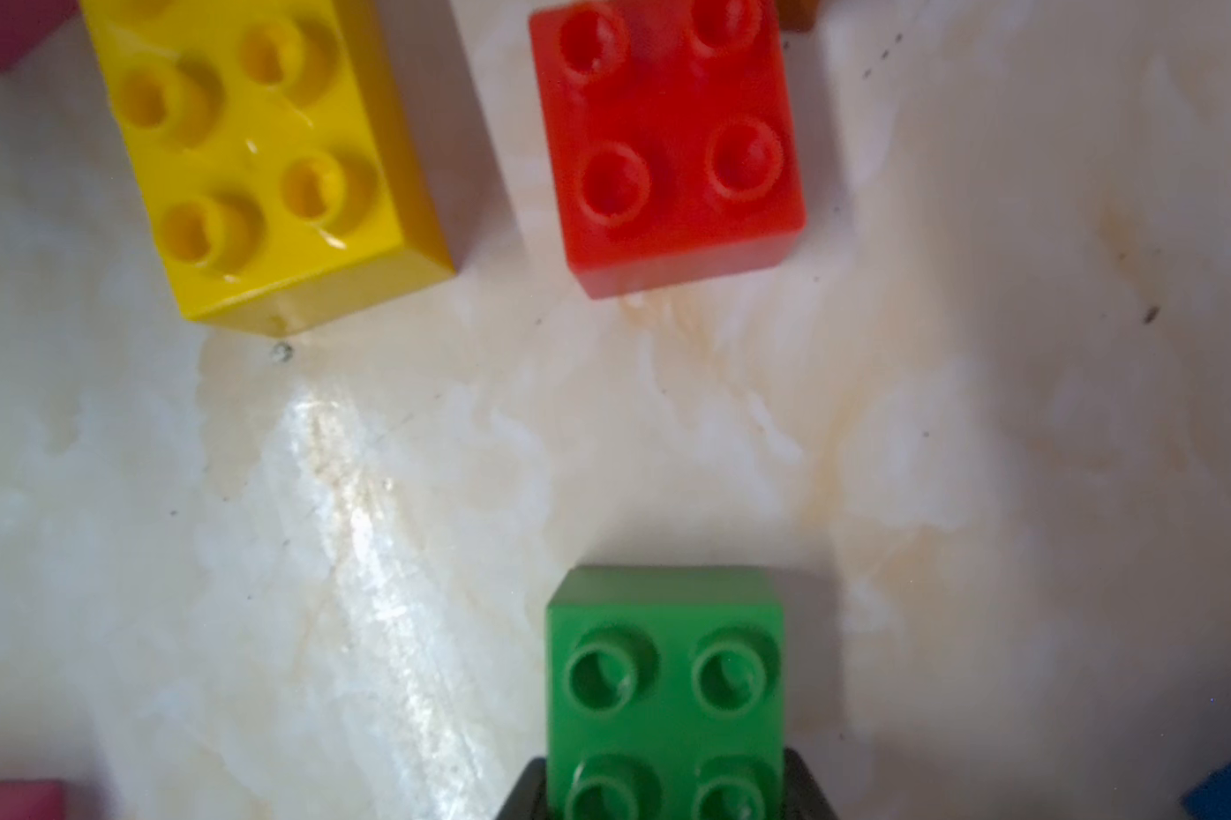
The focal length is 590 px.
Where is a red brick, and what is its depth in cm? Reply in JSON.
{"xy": [664, 126], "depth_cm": 7.7}
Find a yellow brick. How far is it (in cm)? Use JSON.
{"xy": [253, 126], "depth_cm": 7.7}
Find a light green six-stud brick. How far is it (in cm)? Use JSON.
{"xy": [664, 675], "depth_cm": 8.0}
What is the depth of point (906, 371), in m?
0.097
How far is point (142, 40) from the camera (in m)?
0.077
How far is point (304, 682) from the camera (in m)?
0.099
